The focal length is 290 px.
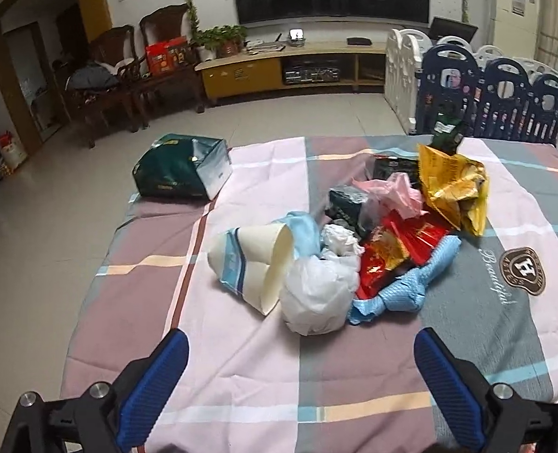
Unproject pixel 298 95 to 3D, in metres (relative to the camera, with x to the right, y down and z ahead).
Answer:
(0.141, -1.090, 2.220)

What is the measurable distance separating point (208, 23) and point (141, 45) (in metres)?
0.70

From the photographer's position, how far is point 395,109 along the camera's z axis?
1789 millimetres

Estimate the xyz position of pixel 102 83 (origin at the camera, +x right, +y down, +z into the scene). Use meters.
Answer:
(-1.600, -1.317, 2.007)

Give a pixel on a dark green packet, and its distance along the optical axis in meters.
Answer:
[445, 130], 0.346 meters

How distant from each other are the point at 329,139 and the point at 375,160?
0.18 metres

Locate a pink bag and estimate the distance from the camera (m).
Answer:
[399, 191], 0.290 m

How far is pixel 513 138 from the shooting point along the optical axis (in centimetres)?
133.1

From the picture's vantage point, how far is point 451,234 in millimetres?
334

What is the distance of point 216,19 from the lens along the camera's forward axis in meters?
2.07

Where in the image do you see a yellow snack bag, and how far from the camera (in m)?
(455,184), 0.324 m

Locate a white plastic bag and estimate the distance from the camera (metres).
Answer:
(319, 289), 0.237 metres

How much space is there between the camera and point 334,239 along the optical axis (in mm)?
313

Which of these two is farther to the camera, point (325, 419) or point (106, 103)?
point (106, 103)

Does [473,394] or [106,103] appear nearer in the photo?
[473,394]

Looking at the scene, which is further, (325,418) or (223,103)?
(223,103)

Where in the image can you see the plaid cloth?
(264,372)

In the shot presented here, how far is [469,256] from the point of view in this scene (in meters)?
0.31

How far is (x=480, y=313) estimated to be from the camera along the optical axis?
0.25 m

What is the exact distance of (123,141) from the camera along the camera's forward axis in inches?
85.02

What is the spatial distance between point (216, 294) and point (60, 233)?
1641mm

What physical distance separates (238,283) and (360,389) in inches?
6.52

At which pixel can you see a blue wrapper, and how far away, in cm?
[406, 288], 25.6 cm
